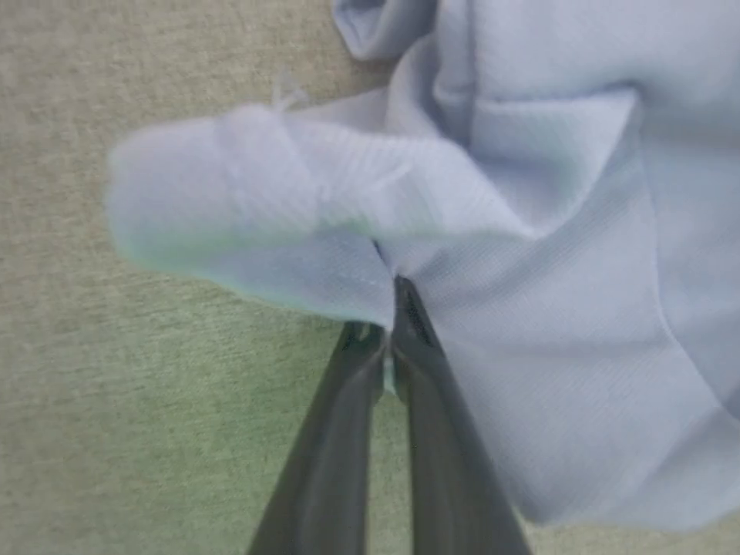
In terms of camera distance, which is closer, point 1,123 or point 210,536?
point 1,123

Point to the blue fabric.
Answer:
[613,270]

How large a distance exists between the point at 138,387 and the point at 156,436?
0.045 feet

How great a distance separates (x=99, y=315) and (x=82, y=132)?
43mm

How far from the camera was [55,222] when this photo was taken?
85mm

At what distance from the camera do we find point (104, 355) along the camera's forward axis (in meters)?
0.090

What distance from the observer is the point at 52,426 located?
3.64 inches

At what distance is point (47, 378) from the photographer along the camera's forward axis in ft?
0.294

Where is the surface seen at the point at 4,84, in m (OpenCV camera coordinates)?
(-0.083, -0.044, 0.080)

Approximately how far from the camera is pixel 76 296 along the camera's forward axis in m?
0.087

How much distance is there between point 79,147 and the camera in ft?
0.279

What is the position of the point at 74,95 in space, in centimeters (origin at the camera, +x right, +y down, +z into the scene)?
(-6.8, -4.2, 8.3)

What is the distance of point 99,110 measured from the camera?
8.6 cm

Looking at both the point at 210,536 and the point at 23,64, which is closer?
the point at 23,64

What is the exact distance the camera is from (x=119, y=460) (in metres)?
0.095

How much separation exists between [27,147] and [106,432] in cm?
7.0
